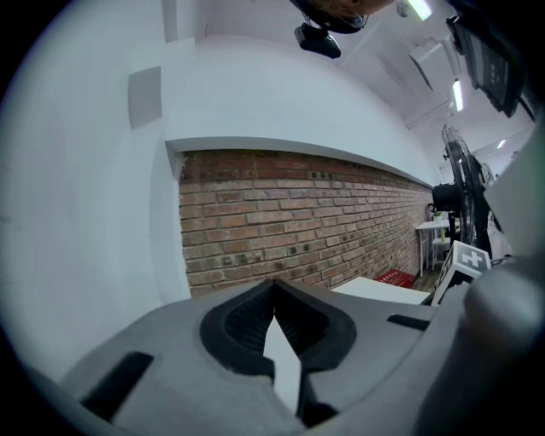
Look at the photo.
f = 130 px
Judging by eye, the surface at column 249, row 184 is 62.0 cm from the camera.
In this image, the surface at column 333, row 196 is behind the surface at column 255, row 196 by roughly 15.4 cm.
The distance from the camera to the surface at column 360, row 181 is 89.5 cm.
The depth of the surface at column 371, row 175 minus the depth of the surface at column 163, row 292 comes out to 67.6 cm.
The distance between the camera and the surface at column 324, row 280 comes out to 67.0 cm.
